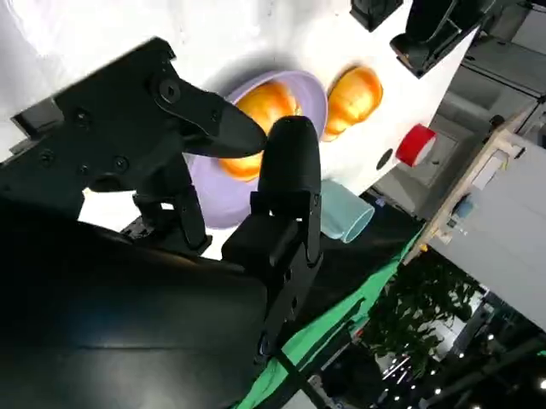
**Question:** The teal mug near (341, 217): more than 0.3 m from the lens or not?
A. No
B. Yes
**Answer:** B

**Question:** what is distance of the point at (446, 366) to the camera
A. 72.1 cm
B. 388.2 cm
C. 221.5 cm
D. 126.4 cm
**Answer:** B

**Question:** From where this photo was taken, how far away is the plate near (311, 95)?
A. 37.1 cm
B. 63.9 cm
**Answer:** A

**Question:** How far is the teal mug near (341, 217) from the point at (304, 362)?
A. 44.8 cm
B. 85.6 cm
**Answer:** B

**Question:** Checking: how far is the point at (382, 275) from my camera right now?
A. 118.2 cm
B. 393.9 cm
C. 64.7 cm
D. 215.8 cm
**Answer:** A

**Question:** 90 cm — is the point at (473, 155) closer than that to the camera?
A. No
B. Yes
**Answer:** A

